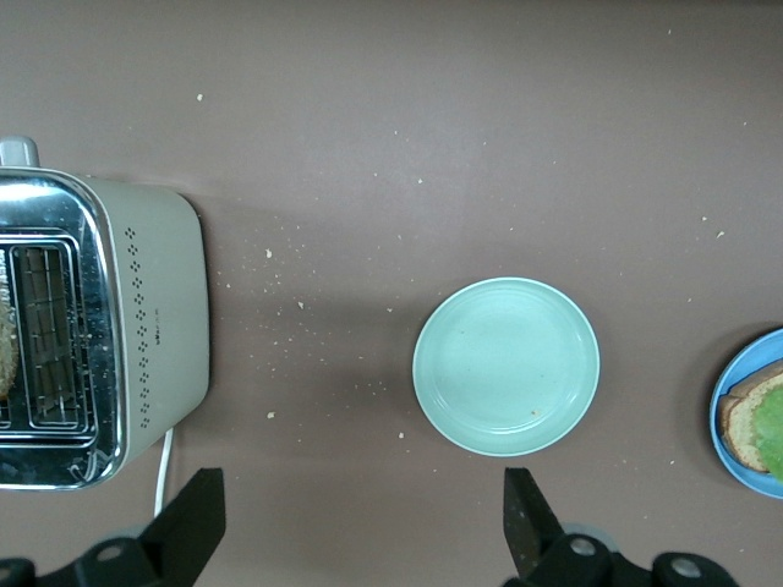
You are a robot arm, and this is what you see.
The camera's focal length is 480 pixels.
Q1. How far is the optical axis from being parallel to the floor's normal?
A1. about 8°

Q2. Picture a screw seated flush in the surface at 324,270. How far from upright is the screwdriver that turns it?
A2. about 0°

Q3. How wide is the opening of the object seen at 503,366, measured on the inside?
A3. about 18.5cm

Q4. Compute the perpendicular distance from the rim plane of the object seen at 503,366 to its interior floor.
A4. about 1.3cm

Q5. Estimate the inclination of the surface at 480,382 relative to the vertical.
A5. about 88°

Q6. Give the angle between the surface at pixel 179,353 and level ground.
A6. about 89°

